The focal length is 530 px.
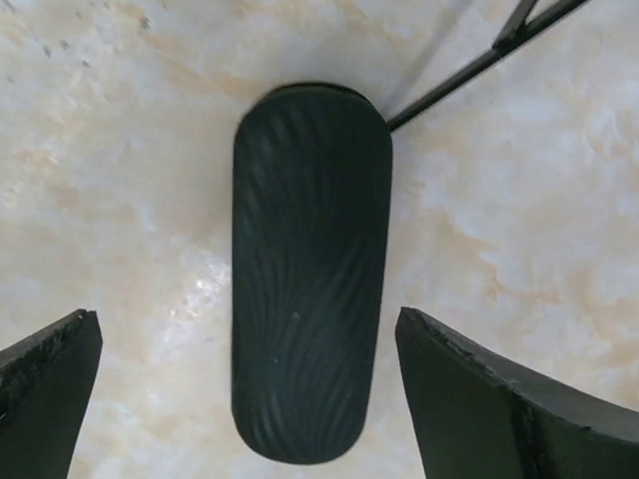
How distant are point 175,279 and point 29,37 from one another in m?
0.113

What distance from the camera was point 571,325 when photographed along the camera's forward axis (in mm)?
271

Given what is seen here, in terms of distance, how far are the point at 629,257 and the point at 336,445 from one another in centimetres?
16.4

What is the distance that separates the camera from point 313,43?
211 millimetres

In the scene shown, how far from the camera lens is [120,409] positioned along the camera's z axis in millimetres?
246

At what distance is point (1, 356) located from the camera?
0.099 metres

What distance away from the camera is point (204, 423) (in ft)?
0.840

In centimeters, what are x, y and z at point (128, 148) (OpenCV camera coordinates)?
(-7.9, -3.8, 21.1)

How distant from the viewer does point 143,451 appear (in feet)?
0.838

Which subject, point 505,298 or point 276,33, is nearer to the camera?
point 276,33

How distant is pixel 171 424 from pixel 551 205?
8.12 inches

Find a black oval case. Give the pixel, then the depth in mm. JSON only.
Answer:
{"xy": [310, 269], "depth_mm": 206}

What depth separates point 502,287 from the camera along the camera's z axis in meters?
0.258

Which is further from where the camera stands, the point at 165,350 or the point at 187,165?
the point at 165,350

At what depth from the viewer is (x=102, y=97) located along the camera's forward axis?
0.204 metres

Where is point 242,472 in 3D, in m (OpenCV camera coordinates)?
(-0.040, 0.121, 0.268)

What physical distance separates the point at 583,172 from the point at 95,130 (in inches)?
8.31
